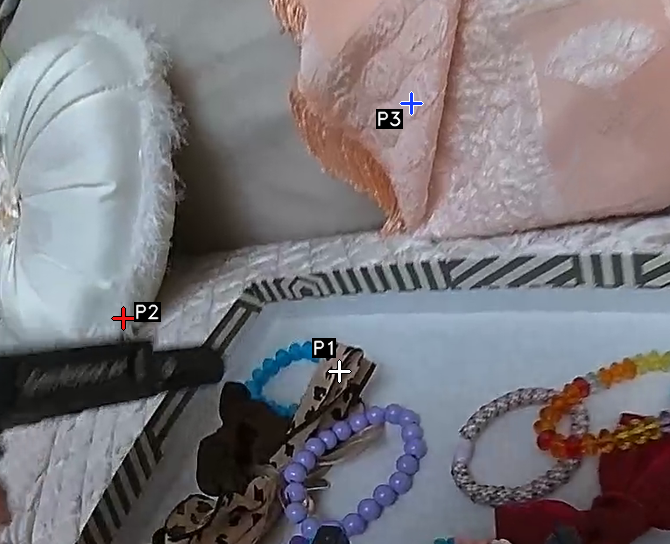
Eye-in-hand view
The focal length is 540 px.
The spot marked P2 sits 49.0 centimeters from the camera.
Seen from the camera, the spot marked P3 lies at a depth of 34.7 centimeters.
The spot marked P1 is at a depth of 24.9 centimeters.
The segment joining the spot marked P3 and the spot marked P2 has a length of 32.3 centimeters.
